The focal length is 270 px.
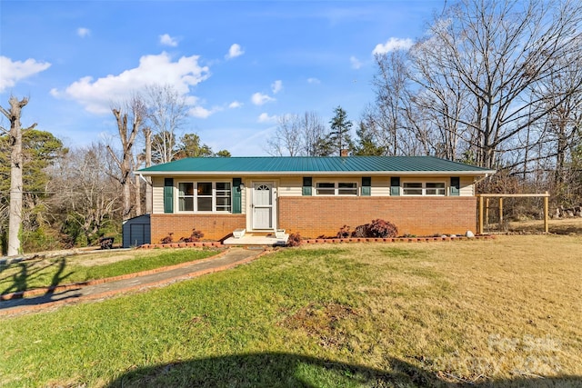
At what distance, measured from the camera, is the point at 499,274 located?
575 centimetres

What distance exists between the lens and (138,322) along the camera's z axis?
372 cm

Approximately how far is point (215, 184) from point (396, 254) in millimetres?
7376

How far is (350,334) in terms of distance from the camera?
334cm

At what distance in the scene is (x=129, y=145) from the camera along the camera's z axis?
16.9 metres

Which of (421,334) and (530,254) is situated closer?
(421,334)

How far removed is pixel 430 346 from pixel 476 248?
23.4 feet

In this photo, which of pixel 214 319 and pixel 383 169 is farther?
pixel 383 169

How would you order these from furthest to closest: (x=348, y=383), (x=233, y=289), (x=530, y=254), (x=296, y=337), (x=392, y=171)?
(x=392, y=171)
(x=530, y=254)
(x=233, y=289)
(x=296, y=337)
(x=348, y=383)

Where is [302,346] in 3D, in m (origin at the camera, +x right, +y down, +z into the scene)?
(0.13, 1.75, 3.09)

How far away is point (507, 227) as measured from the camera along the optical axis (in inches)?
480

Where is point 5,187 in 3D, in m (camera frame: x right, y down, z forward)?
(-17.49, -0.39, 16.58)

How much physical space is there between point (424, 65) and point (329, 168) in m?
17.1

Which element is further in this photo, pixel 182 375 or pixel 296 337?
pixel 296 337

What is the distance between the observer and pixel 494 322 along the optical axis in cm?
359

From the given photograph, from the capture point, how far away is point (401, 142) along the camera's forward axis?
27859 millimetres

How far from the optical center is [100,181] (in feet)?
73.2

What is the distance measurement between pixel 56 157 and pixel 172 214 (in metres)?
18.8

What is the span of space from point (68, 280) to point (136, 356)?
4455 mm

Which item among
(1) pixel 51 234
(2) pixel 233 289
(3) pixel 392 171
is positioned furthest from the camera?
(1) pixel 51 234

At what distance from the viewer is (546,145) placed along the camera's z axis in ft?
64.0

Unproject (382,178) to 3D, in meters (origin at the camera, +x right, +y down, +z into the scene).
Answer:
(3.77, -0.64, 11.16)

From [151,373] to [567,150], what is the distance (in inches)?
996
